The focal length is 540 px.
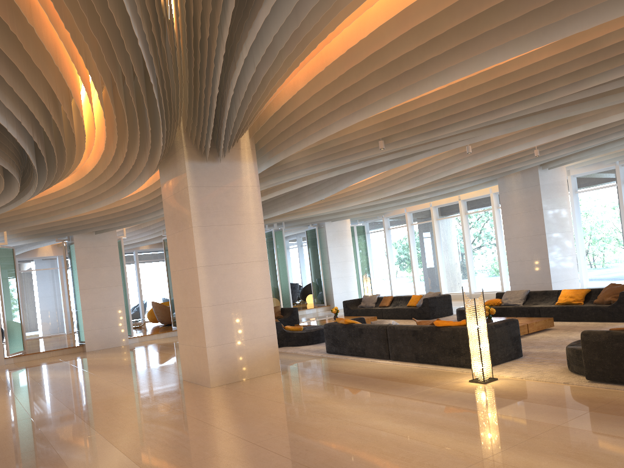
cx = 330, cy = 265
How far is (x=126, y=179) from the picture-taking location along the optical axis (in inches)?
397

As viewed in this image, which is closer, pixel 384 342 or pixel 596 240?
pixel 384 342

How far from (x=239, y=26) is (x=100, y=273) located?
13.7 metres

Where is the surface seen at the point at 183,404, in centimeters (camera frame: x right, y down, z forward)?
(-201, 190, 735)

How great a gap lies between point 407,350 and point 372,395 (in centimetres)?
194

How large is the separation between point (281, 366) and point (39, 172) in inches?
213

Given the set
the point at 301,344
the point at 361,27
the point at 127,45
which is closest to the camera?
the point at 127,45

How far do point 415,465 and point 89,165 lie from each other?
27.6ft

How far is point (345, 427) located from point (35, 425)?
441cm

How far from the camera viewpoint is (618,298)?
34.0 feet

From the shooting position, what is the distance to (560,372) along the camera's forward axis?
21.8ft

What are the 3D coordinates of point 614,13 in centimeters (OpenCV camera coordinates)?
(250, -222, 476)

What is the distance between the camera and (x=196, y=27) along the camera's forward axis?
5027 mm

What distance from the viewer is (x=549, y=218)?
1378cm

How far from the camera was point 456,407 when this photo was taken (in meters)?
5.67

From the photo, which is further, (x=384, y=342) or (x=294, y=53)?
(x=384, y=342)

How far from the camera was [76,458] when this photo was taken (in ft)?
17.8

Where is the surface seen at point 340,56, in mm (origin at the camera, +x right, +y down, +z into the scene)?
(118, -2417, 6255)

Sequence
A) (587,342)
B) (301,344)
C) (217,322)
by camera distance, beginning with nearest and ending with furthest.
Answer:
1. (587,342)
2. (217,322)
3. (301,344)

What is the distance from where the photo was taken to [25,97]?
5.61 meters

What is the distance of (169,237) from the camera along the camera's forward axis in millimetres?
9235

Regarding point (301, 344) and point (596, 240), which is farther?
point (596, 240)

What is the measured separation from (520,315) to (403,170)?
4546 mm
